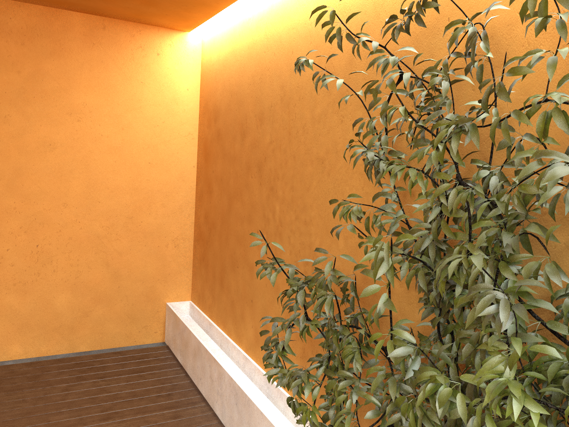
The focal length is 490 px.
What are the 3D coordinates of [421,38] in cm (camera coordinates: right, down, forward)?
(58, -74, 209)

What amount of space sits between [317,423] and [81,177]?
326 cm

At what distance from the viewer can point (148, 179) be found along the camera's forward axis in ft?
15.2

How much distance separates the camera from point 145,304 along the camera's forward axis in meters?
4.76

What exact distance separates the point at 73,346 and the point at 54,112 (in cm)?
210

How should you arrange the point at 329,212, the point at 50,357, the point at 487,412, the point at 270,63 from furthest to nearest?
the point at 50,357, the point at 270,63, the point at 329,212, the point at 487,412

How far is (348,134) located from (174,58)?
2.65 meters

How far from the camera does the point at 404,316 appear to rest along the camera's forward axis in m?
2.18

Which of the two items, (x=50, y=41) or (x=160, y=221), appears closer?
(x=50, y=41)

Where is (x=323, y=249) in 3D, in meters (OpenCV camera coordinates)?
(0.15, 0.14, 1.91)

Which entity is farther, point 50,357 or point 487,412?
point 50,357

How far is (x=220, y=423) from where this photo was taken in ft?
11.4

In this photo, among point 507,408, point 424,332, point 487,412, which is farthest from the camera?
point 424,332

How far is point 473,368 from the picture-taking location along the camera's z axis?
1.50 m

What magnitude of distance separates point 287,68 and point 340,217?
1506 millimetres

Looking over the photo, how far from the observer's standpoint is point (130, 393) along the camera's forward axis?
3.80m

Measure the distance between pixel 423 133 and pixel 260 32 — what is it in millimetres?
2199

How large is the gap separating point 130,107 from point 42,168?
3.02 ft

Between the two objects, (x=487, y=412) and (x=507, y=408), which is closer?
(x=507, y=408)

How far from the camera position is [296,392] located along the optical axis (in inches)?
85.8

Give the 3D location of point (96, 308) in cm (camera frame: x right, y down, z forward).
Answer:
(-174, 88, 455)

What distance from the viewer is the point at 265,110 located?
344 centimetres

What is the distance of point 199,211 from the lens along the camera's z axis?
473 cm
